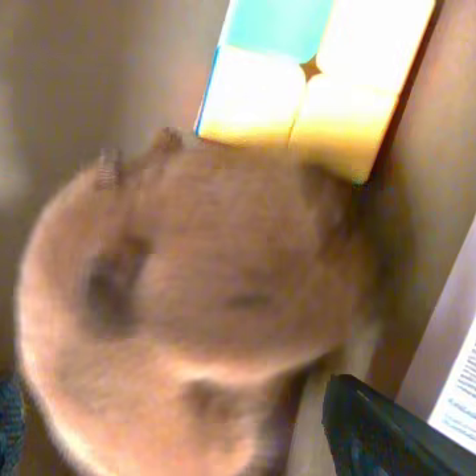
Operator: Advance the TCP 90 mm along its approach direction: would it remain short of the coloured puzzle cube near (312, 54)?
Robot: No.
Operator: Which way is the coloured puzzle cube, left or right of the gripper jaws?
Robot: Right.
